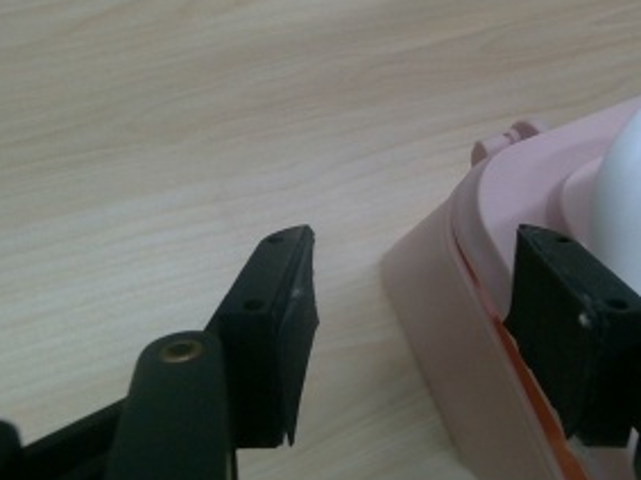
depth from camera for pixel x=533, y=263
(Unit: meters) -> 0.089 meters
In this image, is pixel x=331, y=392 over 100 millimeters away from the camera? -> Yes
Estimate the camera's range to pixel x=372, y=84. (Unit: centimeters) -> 31.3 centimeters
